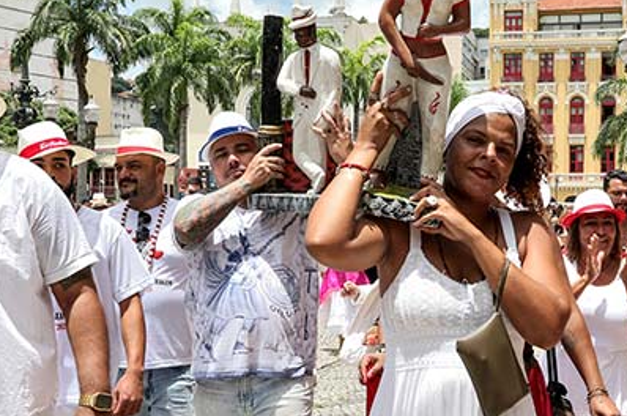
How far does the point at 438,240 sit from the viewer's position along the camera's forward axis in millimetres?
2921

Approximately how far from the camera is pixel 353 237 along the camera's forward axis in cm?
284

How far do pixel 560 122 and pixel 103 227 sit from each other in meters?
72.1

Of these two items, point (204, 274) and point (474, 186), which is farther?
point (204, 274)

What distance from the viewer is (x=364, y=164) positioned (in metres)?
2.94

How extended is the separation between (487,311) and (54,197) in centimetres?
149

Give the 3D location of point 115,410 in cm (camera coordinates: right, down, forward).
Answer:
(-66, 68, 328)

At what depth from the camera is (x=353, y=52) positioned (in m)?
64.1

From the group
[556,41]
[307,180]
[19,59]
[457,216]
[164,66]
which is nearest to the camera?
[457,216]

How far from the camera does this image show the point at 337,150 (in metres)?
3.61

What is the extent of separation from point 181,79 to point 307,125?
1673 inches

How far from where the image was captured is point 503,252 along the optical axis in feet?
9.26

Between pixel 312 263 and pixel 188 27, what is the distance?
42.8 meters

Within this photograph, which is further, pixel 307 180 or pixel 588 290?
pixel 588 290

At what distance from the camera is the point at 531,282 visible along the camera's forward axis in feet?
9.04

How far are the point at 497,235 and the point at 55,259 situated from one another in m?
1.45

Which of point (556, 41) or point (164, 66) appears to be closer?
point (164, 66)

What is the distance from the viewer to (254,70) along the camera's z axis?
49250 millimetres

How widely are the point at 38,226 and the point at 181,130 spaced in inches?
1897

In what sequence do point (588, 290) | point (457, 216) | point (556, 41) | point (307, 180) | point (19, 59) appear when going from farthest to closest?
point (556, 41) → point (19, 59) → point (588, 290) → point (307, 180) → point (457, 216)

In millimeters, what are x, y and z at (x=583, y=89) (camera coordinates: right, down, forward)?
(20670, -9110, 73068)

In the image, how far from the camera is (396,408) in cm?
281

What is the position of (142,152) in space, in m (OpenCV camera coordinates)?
(-0.95, -0.31, 5.51)
